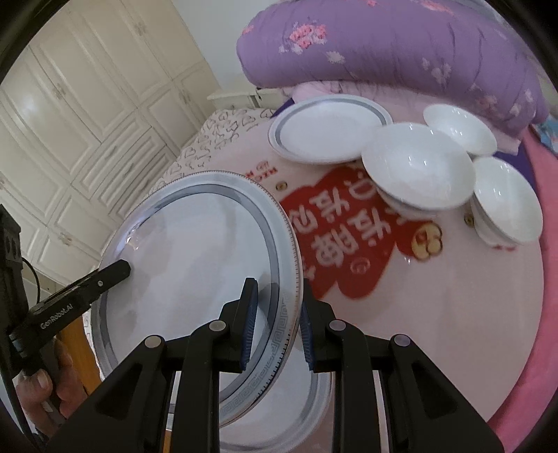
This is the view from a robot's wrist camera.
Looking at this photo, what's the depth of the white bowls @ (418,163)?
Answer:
Measured from the camera, the white bowls @ (418,163) is 0.200 metres away.
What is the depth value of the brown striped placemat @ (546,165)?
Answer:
I don't see the brown striped placemat anywhere in the frame.
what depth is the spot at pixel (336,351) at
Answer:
The range from the camera to the spot at pixel (336,351) is 0.066 metres.
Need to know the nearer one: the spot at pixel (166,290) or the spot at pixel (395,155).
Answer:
Of the spot at pixel (166,290) and the spot at pixel (395,155), the one in front from the camera's view is the spot at pixel (166,290).
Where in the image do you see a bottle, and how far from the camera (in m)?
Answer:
I can't tell, because I don't see any bottle.
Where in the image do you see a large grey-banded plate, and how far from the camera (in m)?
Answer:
(195,264), 0.159 metres
